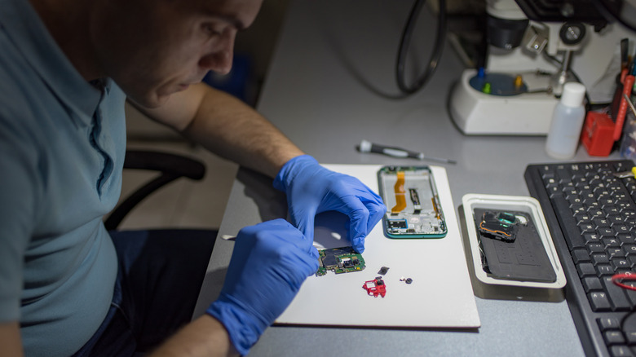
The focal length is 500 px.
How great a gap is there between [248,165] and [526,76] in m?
0.69

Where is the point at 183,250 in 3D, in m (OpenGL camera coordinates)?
(-0.31, -0.17, -1.16)

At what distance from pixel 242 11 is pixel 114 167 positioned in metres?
0.41

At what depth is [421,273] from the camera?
2.65ft

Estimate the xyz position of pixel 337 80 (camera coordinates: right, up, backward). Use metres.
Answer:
(0.05, 0.27, -1.39)

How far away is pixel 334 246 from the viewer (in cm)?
86

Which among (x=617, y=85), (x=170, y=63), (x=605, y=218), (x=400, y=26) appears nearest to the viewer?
(x=170, y=63)

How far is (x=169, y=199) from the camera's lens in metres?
2.29

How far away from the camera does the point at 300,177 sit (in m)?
0.95

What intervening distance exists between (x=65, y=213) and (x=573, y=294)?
774 mm

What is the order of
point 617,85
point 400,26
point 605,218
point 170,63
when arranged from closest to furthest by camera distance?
point 170,63 < point 605,218 < point 617,85 < point 400,26

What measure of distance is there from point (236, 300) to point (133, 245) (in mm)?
532

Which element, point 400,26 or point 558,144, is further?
point 400,26

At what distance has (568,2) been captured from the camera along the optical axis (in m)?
0.87

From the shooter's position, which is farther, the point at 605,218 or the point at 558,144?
the point at 558,144

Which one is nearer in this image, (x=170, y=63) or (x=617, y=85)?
(x=170, y=63)

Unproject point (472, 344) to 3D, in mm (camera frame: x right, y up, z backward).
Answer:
(223, -240, -718)

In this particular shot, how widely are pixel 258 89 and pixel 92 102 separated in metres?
1.94

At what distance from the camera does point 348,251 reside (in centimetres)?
84

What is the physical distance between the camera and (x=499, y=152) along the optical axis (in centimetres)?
111

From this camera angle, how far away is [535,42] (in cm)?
109

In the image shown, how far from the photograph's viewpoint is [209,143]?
3.86 ft

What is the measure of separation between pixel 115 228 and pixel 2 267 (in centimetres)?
65
